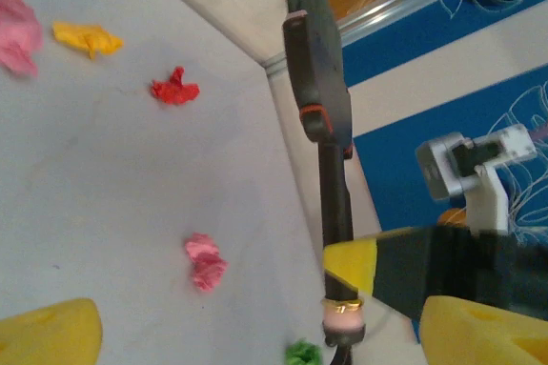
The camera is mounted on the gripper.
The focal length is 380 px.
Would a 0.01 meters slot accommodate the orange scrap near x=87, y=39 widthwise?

No

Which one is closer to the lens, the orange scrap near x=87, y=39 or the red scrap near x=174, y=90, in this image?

The orange scrap

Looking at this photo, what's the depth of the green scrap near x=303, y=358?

0.507 meters

